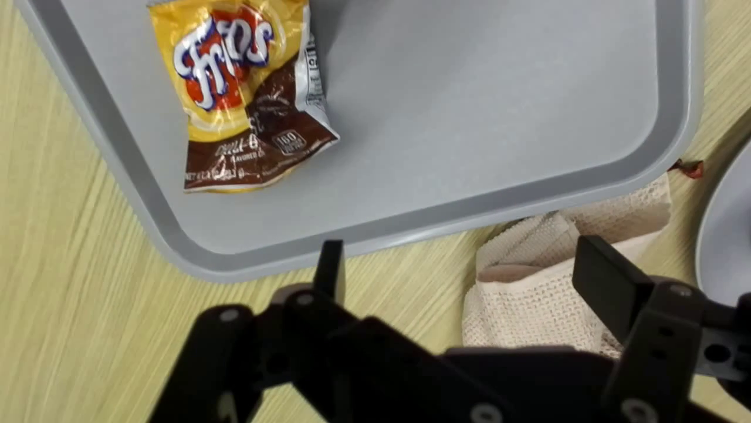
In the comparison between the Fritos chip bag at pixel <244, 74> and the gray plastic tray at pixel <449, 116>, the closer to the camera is the Fritos chip bag.
